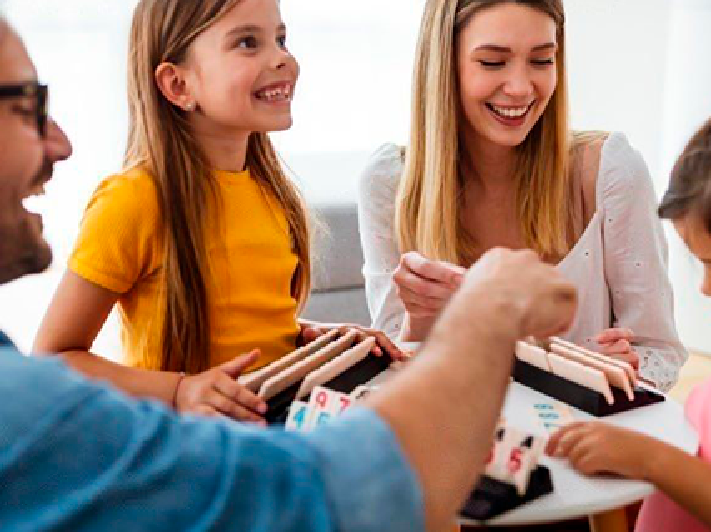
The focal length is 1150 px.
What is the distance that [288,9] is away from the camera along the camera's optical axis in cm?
361

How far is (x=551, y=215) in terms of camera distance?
2.25 meters

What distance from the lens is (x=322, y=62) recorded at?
374cm

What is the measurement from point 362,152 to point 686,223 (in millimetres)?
2490

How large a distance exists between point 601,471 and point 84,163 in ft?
8.00

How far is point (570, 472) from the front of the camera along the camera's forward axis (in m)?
1.29

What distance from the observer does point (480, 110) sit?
2243mm

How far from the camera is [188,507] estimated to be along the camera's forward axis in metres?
0.86

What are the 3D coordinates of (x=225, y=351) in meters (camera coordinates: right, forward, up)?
(-0.21, 1.84, -0.14)

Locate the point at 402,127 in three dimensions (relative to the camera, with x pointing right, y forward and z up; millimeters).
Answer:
(160, 3947, 478)

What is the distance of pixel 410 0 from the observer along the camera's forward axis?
3893mm

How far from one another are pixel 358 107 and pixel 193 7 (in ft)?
6.69

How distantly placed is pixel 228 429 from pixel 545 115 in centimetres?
150

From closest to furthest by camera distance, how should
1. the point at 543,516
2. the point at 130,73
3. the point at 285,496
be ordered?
the point at 285,496, the point at 543,516, the point at 130,73

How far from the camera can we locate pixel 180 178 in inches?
70.2

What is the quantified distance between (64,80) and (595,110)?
1.92m

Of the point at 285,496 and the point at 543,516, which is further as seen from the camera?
the point at 543,516

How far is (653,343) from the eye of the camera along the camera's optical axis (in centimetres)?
223

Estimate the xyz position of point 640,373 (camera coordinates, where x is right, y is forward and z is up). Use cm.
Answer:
(52, 213, -20)

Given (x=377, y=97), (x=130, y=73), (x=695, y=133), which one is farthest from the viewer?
(x=377, y=97)

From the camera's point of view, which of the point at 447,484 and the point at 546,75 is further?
the point at 546,75

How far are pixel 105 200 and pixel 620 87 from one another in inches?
110

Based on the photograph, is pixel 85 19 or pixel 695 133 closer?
pixel 695 133
